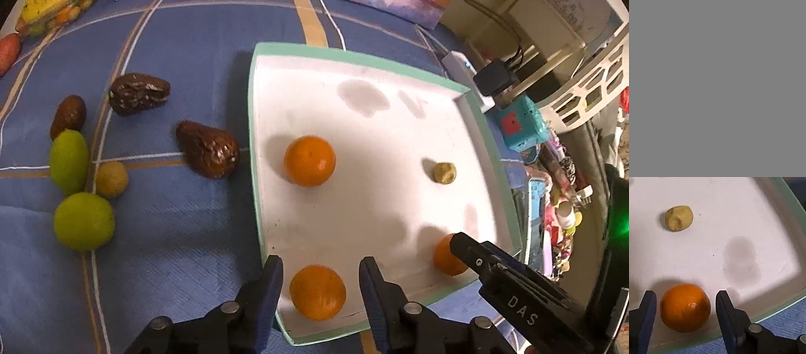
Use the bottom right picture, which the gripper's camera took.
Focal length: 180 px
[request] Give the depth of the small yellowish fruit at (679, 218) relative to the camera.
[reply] 14.5 centimetres.
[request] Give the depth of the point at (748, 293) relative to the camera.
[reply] 15.4 centimetres.
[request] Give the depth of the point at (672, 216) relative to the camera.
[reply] 14.5 centimetres.
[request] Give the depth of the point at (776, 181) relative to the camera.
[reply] 16.2 centimetres.
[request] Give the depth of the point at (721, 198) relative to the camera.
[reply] 17.6 centimetres.
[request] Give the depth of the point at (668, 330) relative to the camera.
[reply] 14.1 centimetres.
